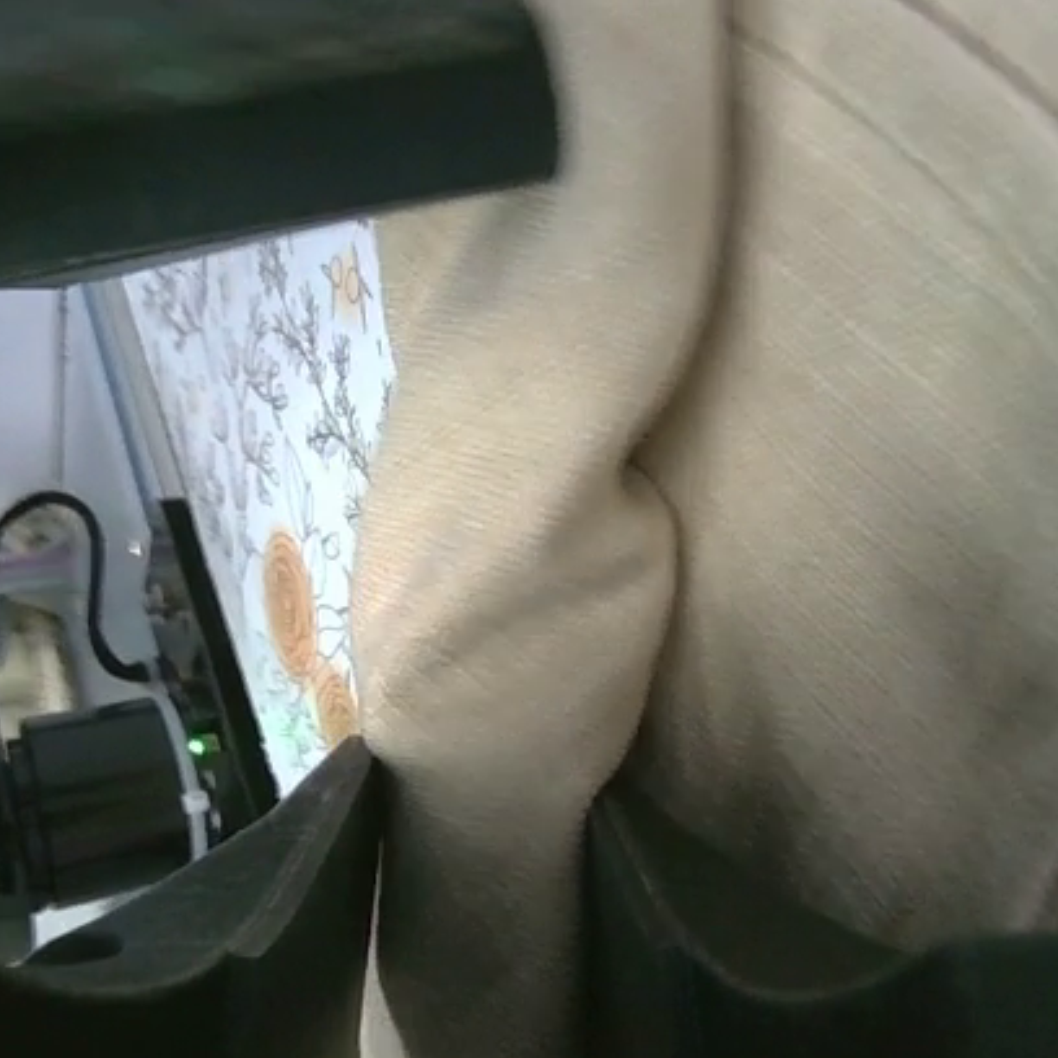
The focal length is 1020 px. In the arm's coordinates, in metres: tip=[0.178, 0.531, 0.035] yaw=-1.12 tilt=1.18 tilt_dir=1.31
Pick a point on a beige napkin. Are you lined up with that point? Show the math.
Beige napkin: pixel (849, 452)
Going straight down, the gripper lands at: (568, 739)
Gap right in the image ≈ 0.052 m
Gap up in the image ≈ 0.046 m
Image right, in the arm's axes = (cos(yaw), sin(yaw)) = (cos(-1.12), sin(-1.12)) = (0.436, -0.900)
Image up, in the arm's axes = (-sin(yaw), cos(yaw)) = (0.900, 0.436)
Move = gap right * image right + gap up * image up = 0.052 * (0.436, -0.900) + 0.046 * (0.900, 0.436) = (0.064, -0.027) m
Target = tip + move = (0.178, 0.531) + (0.064, -0.027) = (0.242, 0.504) m
Distance to move = sqrt(0.064^2 + (-0.027)^2) = 0.069 m
Lined up (within 0.02 m)? 0.069 >= 0.02, so no
